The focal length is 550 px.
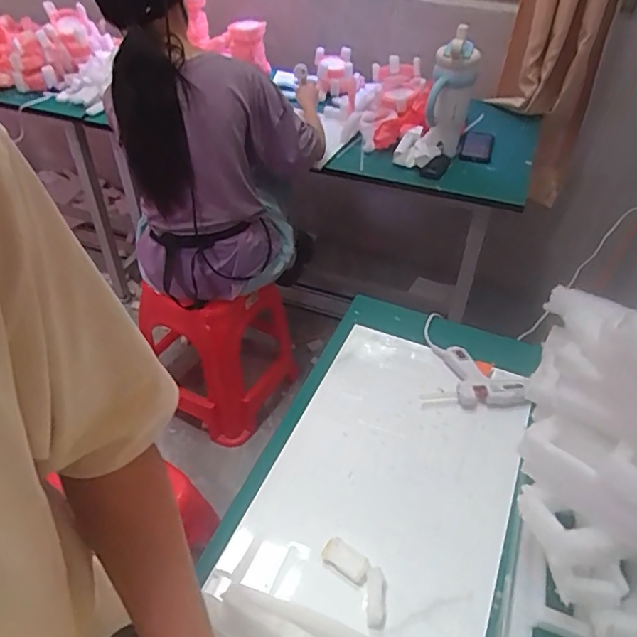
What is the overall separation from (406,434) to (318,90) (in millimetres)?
1260

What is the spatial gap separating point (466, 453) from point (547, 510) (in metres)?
0.19

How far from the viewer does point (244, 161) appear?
3.943ft

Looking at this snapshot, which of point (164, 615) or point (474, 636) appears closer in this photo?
point (164, 615)

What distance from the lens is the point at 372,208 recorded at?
163.2 centimetres

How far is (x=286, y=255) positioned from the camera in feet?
4.78

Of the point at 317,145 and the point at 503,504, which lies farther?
the point at 317,145

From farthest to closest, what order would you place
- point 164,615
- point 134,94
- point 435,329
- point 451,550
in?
point 134,94
point 435,329
point 451,550
point 164,615

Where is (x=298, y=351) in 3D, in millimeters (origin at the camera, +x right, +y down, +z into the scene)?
(-71, 120, 1987)

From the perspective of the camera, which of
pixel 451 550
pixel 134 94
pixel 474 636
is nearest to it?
pixel 474 636

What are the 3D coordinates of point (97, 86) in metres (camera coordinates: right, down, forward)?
(-0.653, -0.685, 1.611)

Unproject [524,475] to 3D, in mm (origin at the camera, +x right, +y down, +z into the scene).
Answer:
(224, 171, 594)

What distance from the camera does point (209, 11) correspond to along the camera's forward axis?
1.79 metres

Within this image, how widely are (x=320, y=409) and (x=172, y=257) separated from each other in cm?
65.8

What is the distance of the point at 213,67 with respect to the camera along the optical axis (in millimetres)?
1110

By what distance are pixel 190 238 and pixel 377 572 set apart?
85.2 centimetres

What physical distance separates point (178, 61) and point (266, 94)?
20.0 centimetres

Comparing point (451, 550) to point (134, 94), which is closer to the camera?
point (451, 550)

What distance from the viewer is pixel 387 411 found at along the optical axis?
80.4 cm

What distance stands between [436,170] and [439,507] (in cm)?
95.1

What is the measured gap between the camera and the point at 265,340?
2.01 meters

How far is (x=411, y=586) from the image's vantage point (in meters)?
0.61

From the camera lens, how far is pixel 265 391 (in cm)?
165.1
